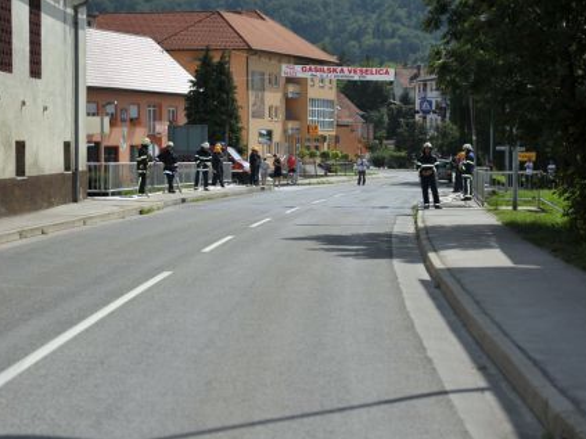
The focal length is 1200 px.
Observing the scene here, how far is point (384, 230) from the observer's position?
26.5 m

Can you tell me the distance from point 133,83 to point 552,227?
54.7 metres

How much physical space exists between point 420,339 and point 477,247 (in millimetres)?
9256

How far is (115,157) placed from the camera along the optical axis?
7374 centimetres

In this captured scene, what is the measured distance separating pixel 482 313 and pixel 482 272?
4.15 meters

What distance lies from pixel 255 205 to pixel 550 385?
29677mm

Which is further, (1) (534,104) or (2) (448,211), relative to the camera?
(2) (448,211)

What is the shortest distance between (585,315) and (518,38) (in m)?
11.3

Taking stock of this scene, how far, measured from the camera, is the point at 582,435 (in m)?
6.49

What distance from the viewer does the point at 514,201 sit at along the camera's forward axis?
110ft

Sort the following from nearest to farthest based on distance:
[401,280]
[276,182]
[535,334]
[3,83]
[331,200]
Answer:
[535,334] → [401,280] → [3,83] → [331,200] → [276,182]

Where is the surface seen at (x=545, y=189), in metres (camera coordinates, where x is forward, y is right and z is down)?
(35.44, 7.48, -0.90)

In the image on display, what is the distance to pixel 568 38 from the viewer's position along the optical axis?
21713 mm

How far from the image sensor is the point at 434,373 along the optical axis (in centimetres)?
924

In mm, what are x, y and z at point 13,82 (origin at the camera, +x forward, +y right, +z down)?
(28607, -6696, -3282)

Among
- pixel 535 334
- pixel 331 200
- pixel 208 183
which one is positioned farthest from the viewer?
pixel 208 183

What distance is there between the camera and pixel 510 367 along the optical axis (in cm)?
899

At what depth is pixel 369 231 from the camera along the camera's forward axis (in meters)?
26.0

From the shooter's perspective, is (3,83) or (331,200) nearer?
(3,83)

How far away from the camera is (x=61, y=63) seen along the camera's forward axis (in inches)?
1319

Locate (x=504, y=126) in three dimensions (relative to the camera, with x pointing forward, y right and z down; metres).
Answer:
(23.65, 4.20, -1.84)

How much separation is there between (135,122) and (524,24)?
57.6 m
